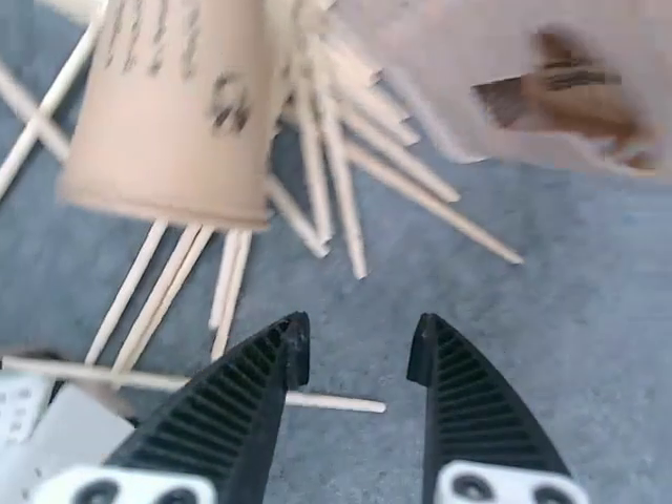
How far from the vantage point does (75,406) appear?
231mm

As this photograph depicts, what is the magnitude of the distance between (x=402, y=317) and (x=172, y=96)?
0.171m

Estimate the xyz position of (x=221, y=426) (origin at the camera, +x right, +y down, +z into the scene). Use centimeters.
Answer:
(-2.4, 3.3, 9.0)

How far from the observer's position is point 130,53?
0.154 meters

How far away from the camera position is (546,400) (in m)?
0.309

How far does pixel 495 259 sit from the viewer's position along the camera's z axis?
10.91 inches

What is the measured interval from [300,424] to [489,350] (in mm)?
122

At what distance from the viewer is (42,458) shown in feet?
0.751

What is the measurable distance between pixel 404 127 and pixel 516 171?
7.2 cm

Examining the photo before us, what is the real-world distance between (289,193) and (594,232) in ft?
0.618

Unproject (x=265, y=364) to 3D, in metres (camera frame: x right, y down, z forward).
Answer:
(-0.019, 0.026, 0.110)

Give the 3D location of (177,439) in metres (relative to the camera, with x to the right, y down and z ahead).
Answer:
(-0.030, 0.034, 0.086)

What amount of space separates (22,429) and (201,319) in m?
0.095

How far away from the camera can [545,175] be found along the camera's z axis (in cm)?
27.5

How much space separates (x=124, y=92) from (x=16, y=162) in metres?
0.090

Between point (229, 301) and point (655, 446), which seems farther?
point (655, 446)

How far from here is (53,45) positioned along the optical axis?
0.204 metres

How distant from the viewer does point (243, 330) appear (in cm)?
25.0

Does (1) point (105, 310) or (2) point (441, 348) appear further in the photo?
(1) point (105, 310)

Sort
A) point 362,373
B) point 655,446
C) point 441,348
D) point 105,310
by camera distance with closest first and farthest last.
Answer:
point 441,348
point 105,310
point 362,373
point 655,446

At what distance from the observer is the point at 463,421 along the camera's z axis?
0.299ft

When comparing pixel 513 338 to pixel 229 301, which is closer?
pixel 229 301

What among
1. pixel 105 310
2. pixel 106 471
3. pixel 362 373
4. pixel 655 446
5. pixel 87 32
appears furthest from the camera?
pixel 655 446
